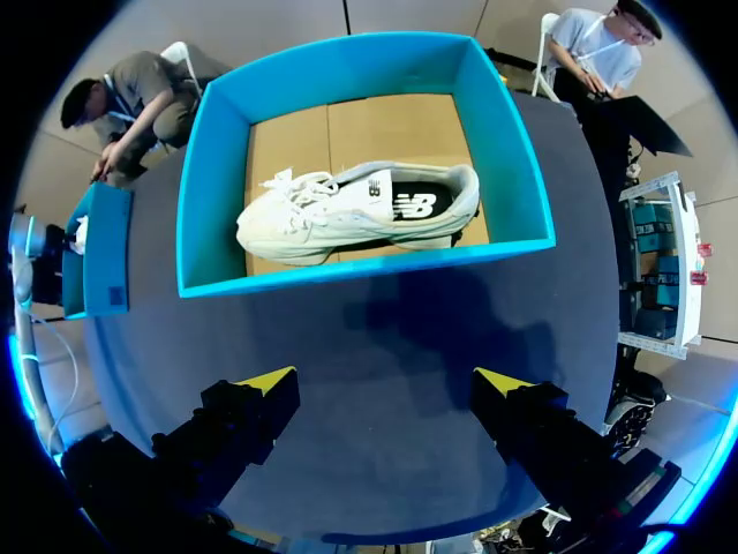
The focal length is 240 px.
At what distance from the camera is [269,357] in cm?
32.3

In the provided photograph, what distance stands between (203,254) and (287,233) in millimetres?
110

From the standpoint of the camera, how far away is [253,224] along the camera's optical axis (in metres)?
0.25

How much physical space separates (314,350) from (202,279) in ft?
0.59

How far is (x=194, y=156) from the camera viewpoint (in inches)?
7.49

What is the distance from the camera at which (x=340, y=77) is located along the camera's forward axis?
0.842ft

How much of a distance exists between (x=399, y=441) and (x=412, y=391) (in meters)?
0.09

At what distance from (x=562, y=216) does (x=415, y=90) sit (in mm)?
321

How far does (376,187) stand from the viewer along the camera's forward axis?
213mm

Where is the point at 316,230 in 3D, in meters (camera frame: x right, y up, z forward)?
(-0.069, 0.054, 0.232)

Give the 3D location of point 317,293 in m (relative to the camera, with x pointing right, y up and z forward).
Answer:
(-0.092, -0.013, 0.322)

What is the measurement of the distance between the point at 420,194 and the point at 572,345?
359 millimetres

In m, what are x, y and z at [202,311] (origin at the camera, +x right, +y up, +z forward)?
(-0.309, -0.046, 0.323)

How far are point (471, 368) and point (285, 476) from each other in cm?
39.7

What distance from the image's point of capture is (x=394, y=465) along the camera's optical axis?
324 millimetres

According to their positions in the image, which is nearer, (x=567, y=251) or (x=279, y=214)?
(x=279, y=214)

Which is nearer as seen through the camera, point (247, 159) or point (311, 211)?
point (311, 211)

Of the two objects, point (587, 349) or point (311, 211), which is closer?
point (311, 211)

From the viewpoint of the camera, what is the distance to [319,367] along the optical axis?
323mm

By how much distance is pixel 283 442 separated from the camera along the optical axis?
1.065ft

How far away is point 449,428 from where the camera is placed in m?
0.32
